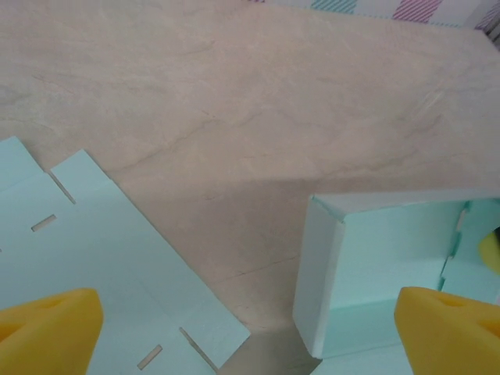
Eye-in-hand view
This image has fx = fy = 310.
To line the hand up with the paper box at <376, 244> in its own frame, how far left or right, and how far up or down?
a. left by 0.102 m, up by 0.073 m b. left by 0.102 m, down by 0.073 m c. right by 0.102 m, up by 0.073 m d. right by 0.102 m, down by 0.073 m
d
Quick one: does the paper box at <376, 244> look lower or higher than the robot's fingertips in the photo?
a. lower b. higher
b
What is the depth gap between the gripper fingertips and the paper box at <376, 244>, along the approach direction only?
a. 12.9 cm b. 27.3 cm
a
